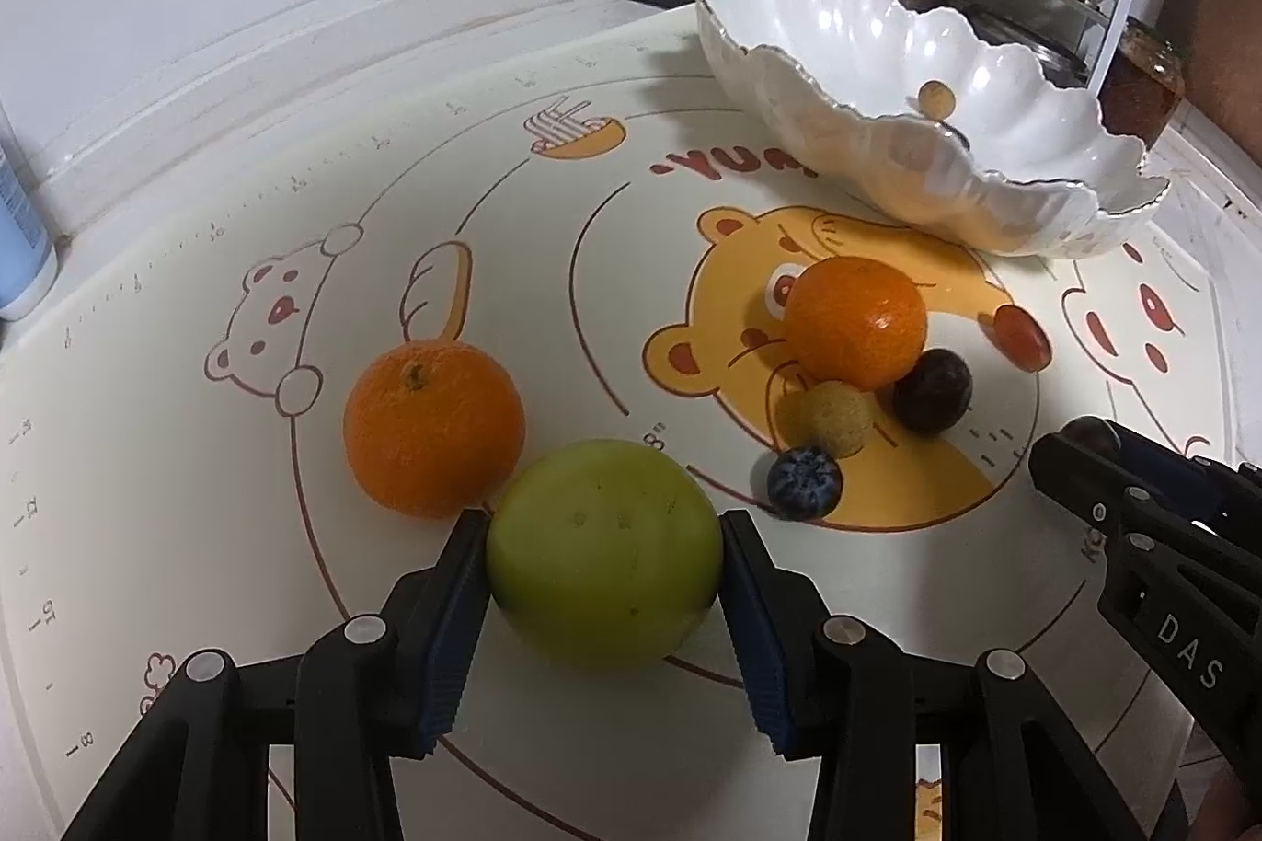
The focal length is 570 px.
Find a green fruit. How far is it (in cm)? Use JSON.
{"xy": [602, 545], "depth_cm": 9.1}
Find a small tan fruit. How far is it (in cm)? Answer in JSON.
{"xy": [837, 412], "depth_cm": 15.0}
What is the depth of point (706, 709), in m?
0.12
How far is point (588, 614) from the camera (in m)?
0.09
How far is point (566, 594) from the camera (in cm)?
9.0
